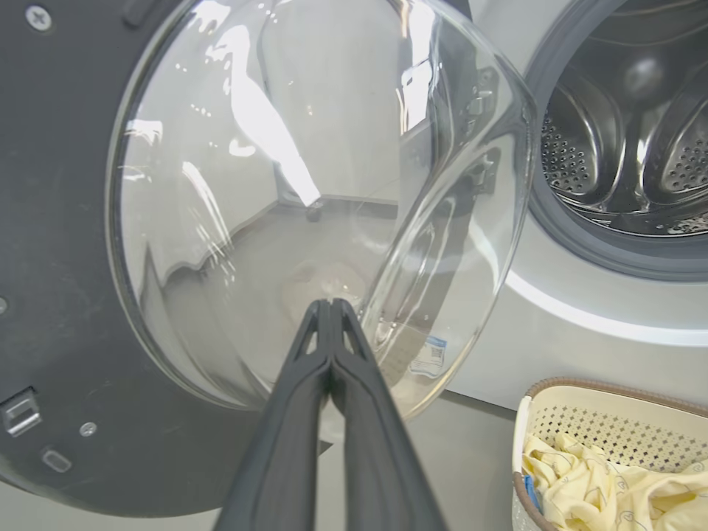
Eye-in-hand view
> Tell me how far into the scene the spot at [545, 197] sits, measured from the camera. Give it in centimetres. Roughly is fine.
About 41 centimetres from the camera.
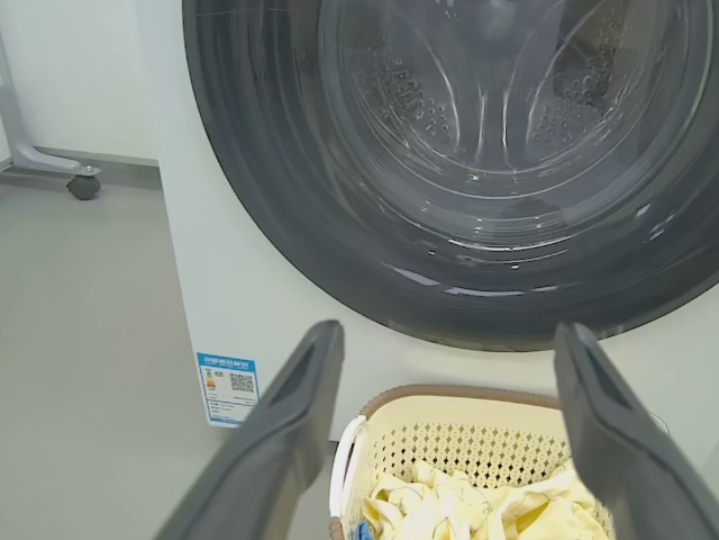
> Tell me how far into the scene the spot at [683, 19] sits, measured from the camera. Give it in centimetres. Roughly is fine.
About 35 centimetres from the camera.
